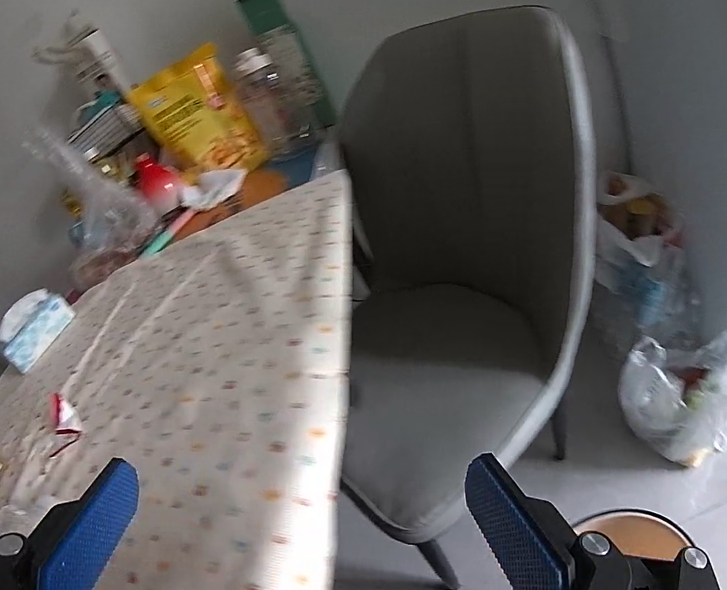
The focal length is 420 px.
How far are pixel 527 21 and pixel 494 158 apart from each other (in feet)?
0.702

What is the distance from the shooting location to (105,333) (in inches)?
18.16

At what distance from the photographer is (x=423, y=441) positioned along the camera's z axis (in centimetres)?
52.9

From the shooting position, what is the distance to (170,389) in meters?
0.308

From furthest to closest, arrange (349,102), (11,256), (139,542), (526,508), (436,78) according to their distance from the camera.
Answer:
(11,256) → (349,102) → (436,78) → (139,542) → (526,508)

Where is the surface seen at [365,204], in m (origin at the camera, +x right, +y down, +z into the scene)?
(0.006, -0.168, 0.759)

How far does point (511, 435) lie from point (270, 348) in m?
0.354

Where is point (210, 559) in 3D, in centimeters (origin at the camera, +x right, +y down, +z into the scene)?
(-7.7, 13.9, 17.5)

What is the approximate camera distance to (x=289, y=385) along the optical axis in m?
0.264

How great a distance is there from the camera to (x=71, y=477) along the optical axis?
0.858ft

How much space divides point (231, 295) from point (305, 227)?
0.118 m

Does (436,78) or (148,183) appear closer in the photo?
(436,78)

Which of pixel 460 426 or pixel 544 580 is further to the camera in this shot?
pixel 460 426

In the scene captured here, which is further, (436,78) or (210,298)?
(436,78)

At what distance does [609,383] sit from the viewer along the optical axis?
0.928m

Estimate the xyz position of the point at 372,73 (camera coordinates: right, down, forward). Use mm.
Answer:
(29, -393, 665)

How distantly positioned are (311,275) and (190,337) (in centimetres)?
12.8

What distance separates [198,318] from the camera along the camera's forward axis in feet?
1.268

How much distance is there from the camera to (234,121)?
751 millimetres

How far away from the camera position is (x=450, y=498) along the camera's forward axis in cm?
45.2

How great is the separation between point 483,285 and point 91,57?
0.991 meters

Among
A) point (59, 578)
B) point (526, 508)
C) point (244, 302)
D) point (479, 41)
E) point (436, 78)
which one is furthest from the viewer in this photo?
point (436, 78)

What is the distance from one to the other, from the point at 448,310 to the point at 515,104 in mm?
367
